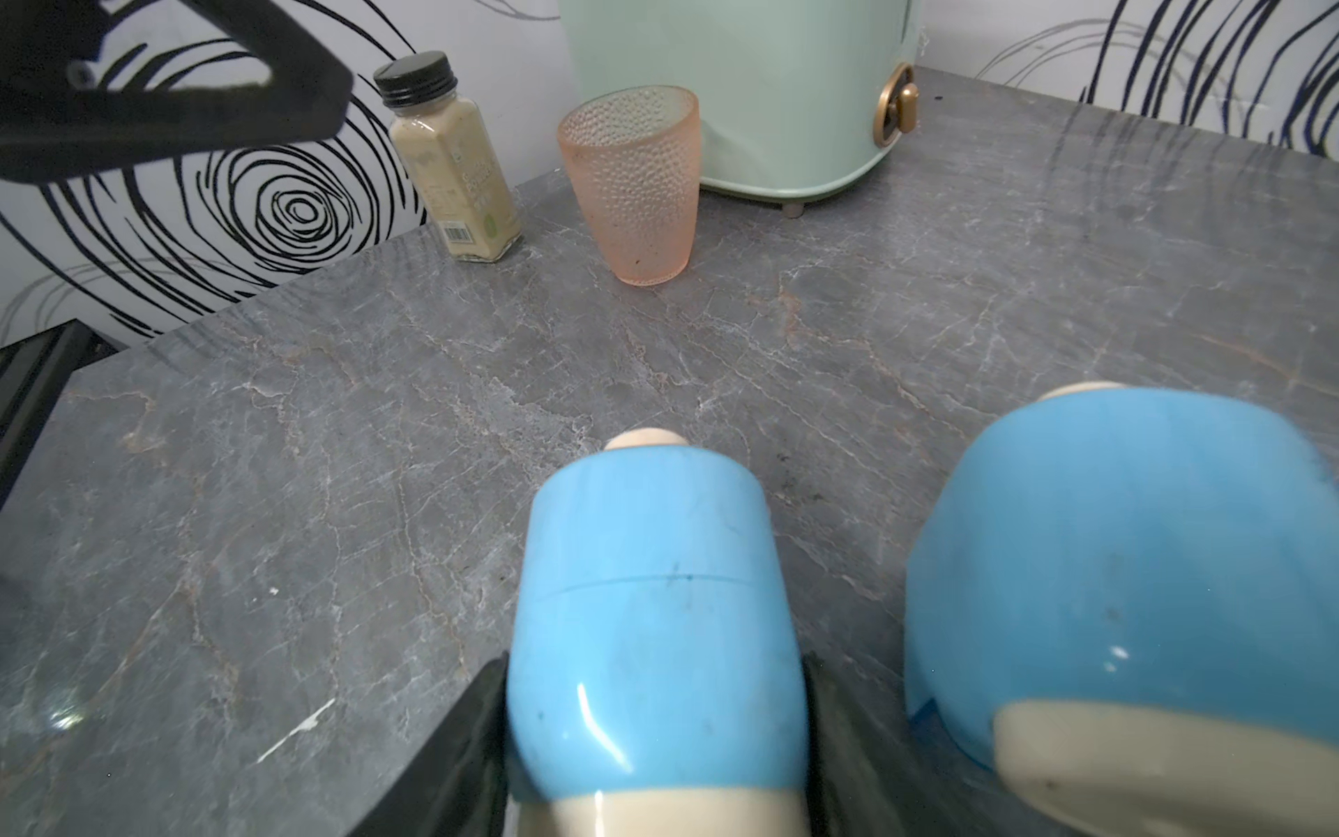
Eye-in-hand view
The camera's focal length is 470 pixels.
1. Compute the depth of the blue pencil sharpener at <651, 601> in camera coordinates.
7.9 cm
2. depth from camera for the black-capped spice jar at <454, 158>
27.8 cm
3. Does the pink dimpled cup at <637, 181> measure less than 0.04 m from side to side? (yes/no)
no
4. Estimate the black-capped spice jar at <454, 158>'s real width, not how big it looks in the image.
5.4 cm
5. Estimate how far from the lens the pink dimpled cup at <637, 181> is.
22.7 cm
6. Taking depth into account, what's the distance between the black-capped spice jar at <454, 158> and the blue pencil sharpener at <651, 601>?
28.9 cm
